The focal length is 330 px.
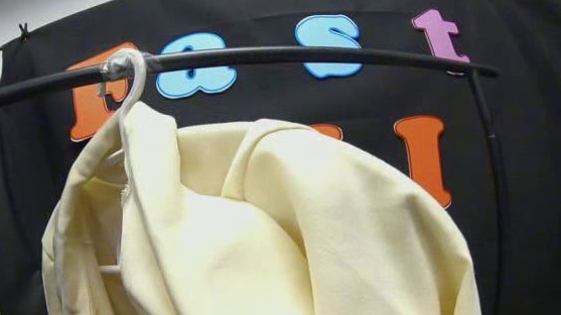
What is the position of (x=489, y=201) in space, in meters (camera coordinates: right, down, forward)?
(0.632, 0.117, 0.804)

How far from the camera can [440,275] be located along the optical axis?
135 mm

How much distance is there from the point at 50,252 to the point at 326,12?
38.69 inches

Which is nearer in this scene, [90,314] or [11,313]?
[90,314]

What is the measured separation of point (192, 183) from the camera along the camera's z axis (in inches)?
7.43

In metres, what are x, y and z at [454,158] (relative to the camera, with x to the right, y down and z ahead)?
(0.501, -0.015, 0.826)

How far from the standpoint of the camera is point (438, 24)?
0.894 metres

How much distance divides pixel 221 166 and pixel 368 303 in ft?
0.389

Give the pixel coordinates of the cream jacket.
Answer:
(278, 257)

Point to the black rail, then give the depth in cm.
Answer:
(289, 54), 28.3 cm

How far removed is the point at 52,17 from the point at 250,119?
99.4 cm

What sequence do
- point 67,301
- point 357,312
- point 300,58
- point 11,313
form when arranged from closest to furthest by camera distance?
point 357,312 → point 67,301 → point 300,58 → point 11,313

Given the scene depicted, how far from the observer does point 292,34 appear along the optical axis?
0.890 m

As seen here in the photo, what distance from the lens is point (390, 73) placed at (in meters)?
0.850

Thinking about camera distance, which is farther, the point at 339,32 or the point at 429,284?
the point at 339,32

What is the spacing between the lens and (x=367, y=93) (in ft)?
2.760

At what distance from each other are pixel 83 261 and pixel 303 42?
84.2 cm

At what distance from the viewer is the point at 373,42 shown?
87.5cm

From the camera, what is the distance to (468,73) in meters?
0.358
